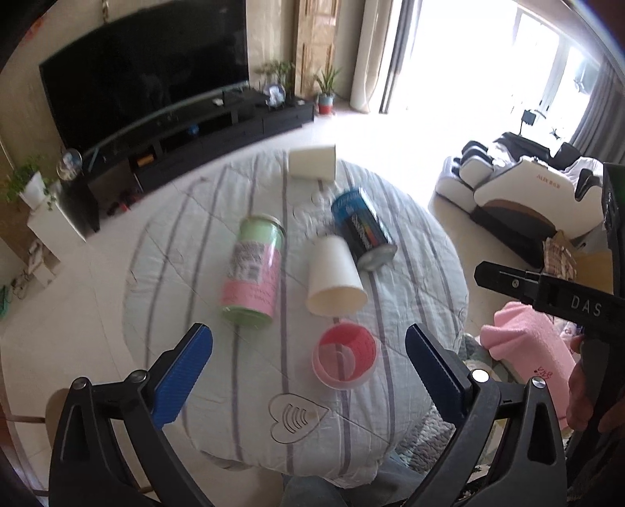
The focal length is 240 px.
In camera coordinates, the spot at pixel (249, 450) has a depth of 204 millimetres.
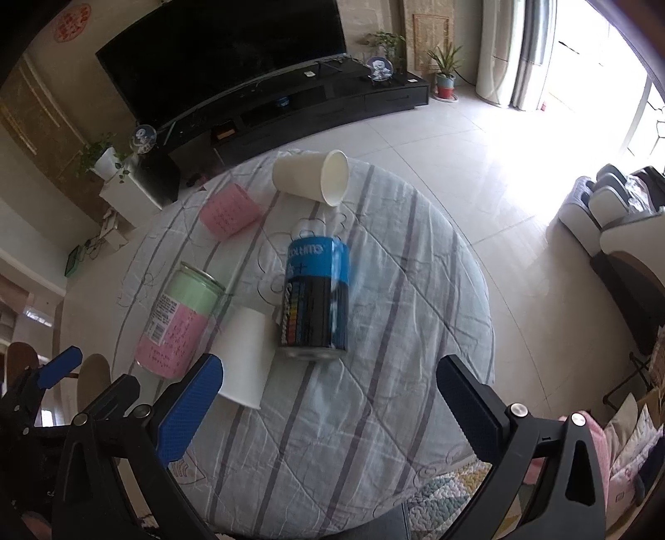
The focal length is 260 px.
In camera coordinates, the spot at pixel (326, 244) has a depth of 242 millimetres.
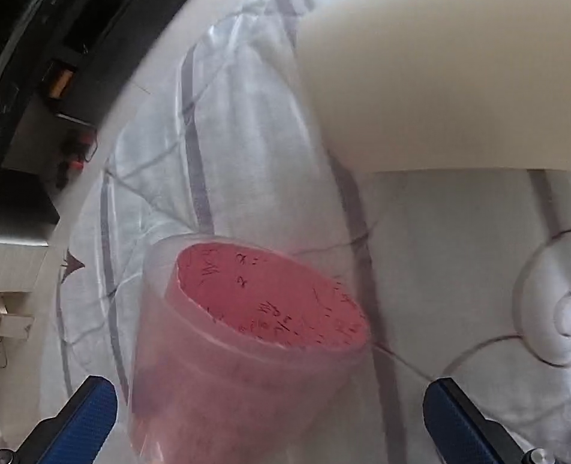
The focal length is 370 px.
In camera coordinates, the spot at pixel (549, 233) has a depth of 97 millimetres.
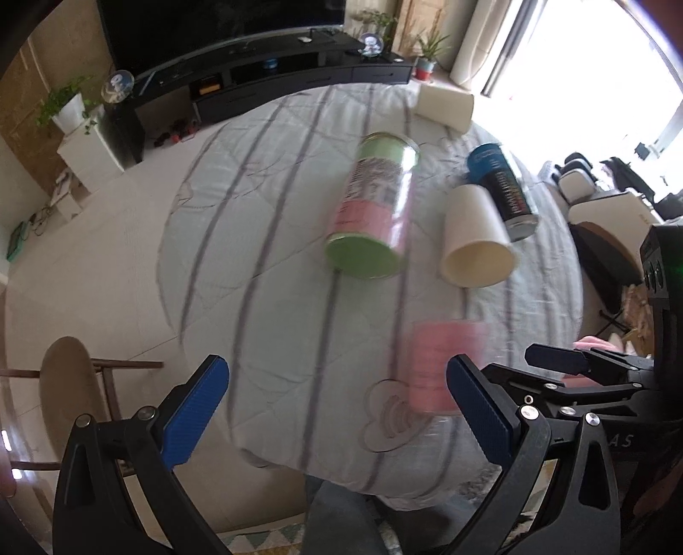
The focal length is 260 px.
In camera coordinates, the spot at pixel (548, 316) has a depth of 238 millimetres.
